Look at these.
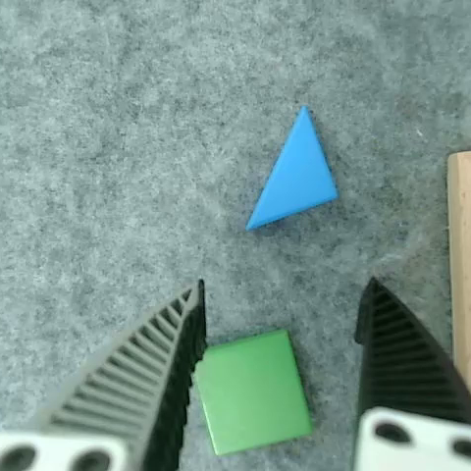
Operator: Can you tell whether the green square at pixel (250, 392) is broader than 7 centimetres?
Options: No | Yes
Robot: No
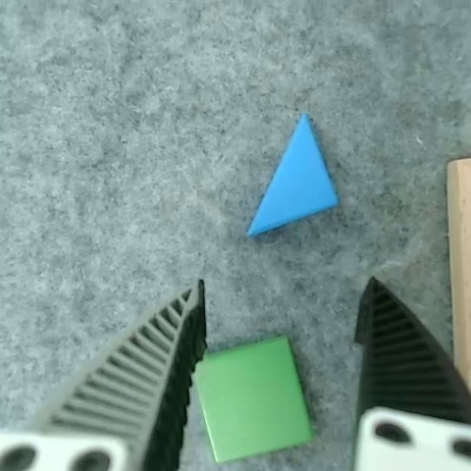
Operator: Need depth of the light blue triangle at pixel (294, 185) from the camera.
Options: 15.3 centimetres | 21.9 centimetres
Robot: 15.3 centimetres
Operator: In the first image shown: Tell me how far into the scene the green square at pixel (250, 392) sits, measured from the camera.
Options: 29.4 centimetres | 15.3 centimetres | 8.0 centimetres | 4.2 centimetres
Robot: 15.3 centimetres
